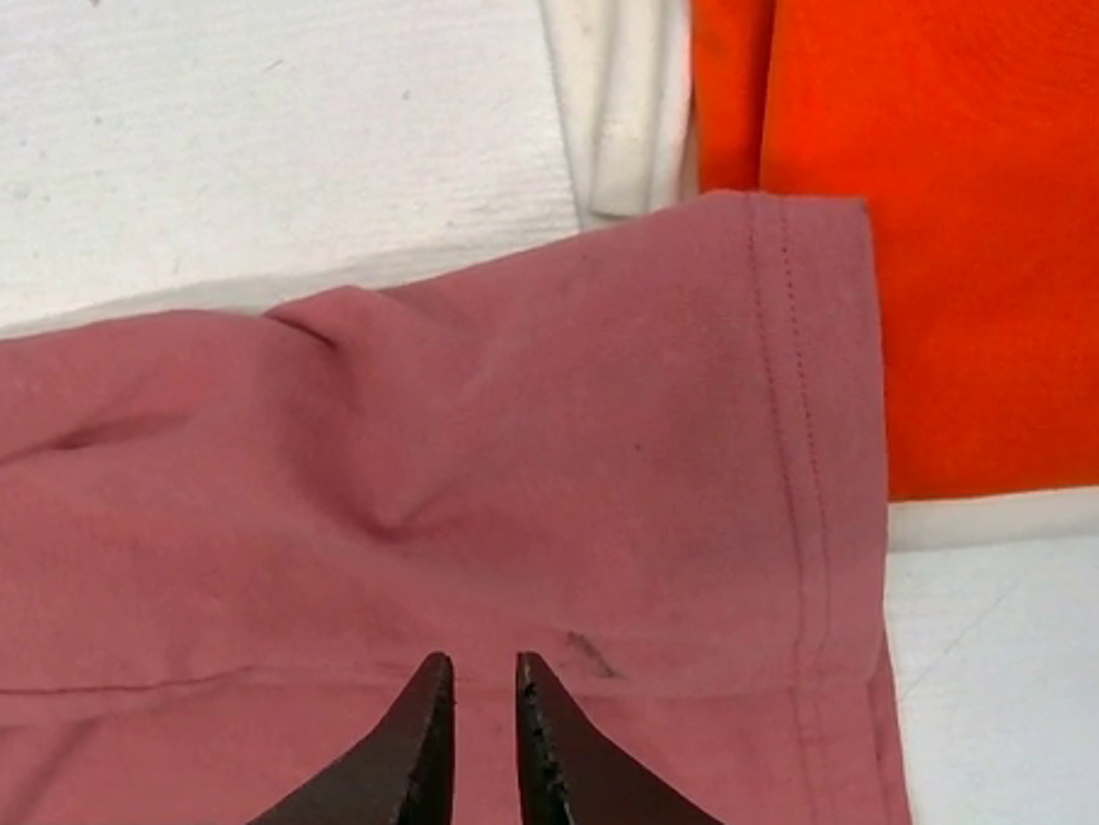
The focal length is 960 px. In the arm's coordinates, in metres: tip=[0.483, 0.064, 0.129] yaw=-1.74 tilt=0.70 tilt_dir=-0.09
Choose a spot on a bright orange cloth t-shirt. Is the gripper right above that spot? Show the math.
Bright orange cloth t-shirt: at (1034, 105)
Where the gripper would land: (511, 559)
Gap right in the picture ~ 0.104 m
Gap up in the picture ~ 0.096 m
Picture right, in the arm's axes = (cos(yaw), sin(yaw)) = (cos(-1.74), sin(-1.74)) = (-0.168, -0.986)
Picture up, in the arm's axes = (-sin(yaw), cos(yaw)) = (0.986, -0.168)
Move = gap right * picture right + gap up * picture up = 0.104 * (-0.168, -0.986) + 0.096 * (0.986, -0.168) = (0.077, -0.119) m
New position = tip + move = (0.483, 0.064) + (0.077, -0.119) = (0.560, -0.055) m
Length of the move = sqrt(0.077**2 + (-0.119)**2) = 0.142 m
Lined up (within 0.02 m)? 0.142 >= 0.02, so no
